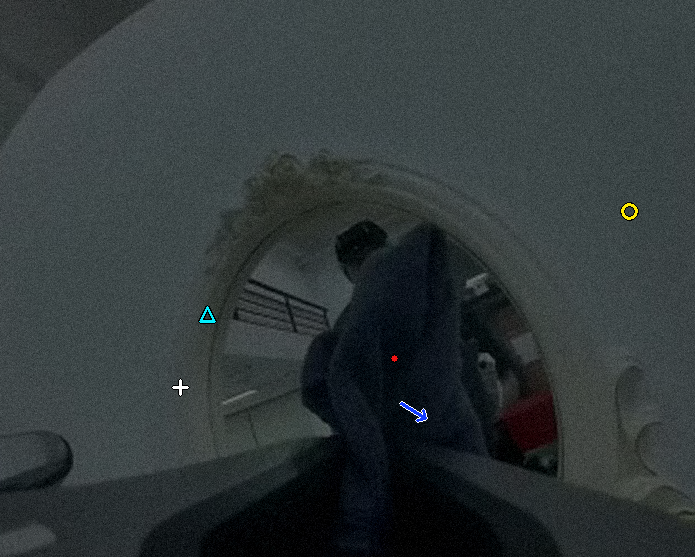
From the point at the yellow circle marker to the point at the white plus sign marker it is 24.8 inches.
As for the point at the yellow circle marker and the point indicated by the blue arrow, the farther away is the point at the yellow circle marker.
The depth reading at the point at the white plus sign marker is 17.8 inches.
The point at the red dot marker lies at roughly 3.9 inches from the camera.
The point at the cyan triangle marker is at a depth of 18.9 inches.
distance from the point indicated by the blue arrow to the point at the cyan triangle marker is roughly 17.5 inches
